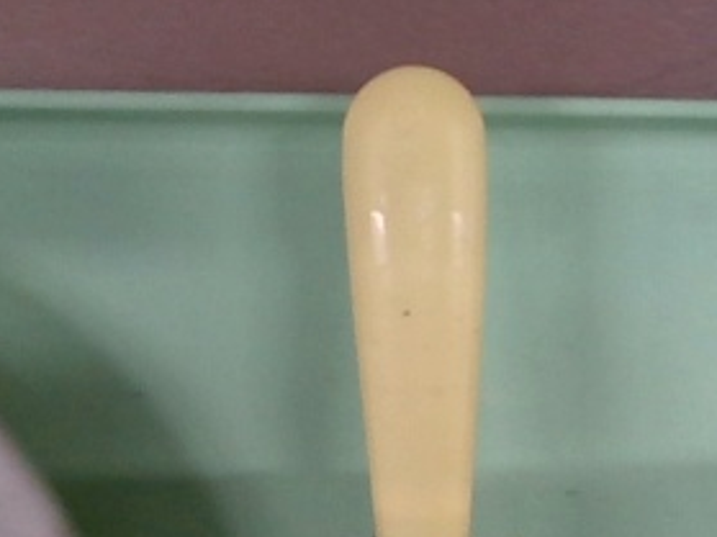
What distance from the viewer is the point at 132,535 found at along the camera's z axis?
0.203 metres

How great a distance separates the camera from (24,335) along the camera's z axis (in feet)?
0.656

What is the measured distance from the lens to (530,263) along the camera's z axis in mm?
186

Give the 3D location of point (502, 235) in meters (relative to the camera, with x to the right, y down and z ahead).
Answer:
(0.027, -0.006, 0.186)

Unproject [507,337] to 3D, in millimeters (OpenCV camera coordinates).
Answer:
(29, 13, 189)

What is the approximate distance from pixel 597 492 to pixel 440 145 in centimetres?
8.5

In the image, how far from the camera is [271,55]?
0.620ft

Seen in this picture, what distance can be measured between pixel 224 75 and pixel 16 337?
6.4 cm

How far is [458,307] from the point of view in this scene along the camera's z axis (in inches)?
5.77

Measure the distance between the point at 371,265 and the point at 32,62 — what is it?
0.087 meters

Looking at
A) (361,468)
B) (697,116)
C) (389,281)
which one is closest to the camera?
(389,281)

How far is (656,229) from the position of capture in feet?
0.598

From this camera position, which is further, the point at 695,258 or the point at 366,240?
the point at 695,258

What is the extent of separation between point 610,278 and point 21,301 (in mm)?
112

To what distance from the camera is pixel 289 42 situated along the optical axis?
18.8cm

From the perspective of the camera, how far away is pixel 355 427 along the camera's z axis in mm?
195

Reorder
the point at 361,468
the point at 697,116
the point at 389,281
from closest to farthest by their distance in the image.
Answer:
the point at 389,281, the point at 697,116, the point at 361,468

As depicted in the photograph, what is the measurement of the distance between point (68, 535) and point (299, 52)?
10.3 centimetres

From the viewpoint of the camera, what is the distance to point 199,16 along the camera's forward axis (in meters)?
0.190

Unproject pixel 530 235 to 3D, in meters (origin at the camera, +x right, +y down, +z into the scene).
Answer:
(0.033, -0.006, 0.186)

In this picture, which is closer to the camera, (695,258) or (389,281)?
(389,281)

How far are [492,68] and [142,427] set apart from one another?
9.6 cm

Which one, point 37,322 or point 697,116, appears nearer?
point 697,116
